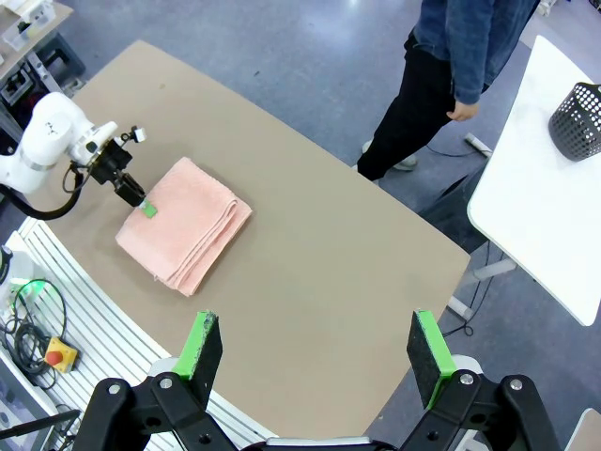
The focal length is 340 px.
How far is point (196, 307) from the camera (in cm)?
69.8
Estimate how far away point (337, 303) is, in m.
0.725
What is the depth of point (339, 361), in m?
0.689
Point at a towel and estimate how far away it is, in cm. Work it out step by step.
Position in the image: (187, 221)
Edge pixels: (148, 271), (216, 180)
Span in the image = sqrt((216 - 148)^2 + (271 - 180)^2) = 114 px
True span ≈ 24.0 cm
Depth = focal length * true span / span in the image = 340 * 24.0 / 114 = 71.6 cm
